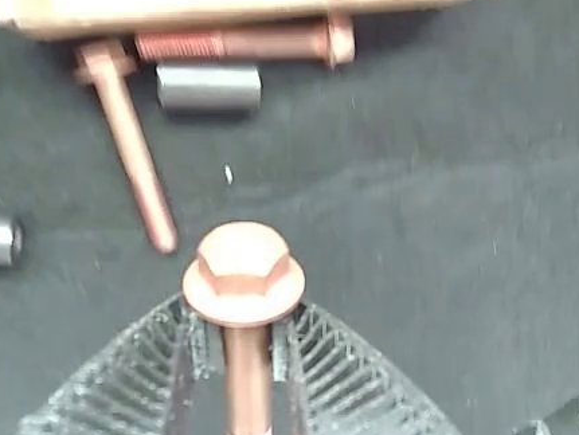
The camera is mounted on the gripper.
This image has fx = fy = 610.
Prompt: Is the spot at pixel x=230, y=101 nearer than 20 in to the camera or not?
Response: yes

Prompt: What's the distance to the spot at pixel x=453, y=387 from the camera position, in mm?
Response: 235 mm

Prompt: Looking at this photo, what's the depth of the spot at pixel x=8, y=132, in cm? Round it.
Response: 20 cm

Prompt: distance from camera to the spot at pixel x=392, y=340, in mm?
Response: 228 mm

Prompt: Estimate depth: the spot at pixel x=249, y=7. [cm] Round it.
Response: 17 cm

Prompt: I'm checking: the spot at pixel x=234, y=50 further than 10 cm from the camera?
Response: yes

